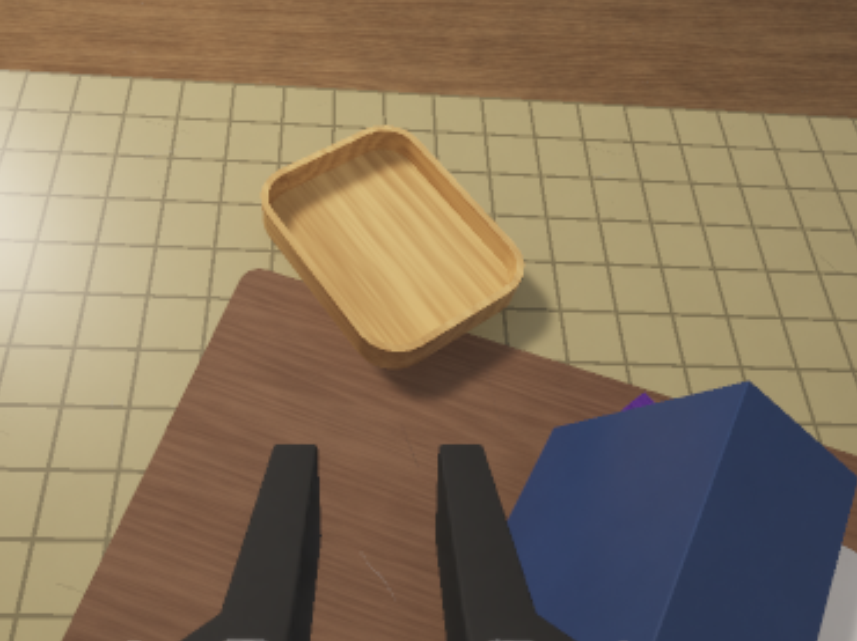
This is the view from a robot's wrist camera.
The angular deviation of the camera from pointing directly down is 31 deg.
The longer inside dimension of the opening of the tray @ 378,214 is 0.105 m.
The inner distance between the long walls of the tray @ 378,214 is 0.080 m.
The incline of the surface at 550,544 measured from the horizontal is 68 deg.
